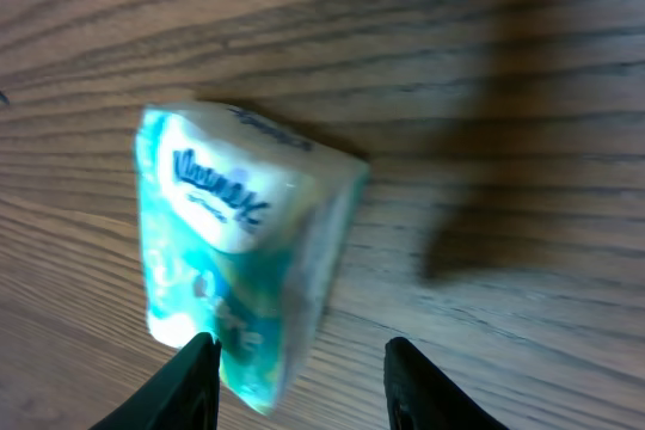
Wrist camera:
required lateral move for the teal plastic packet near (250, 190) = left
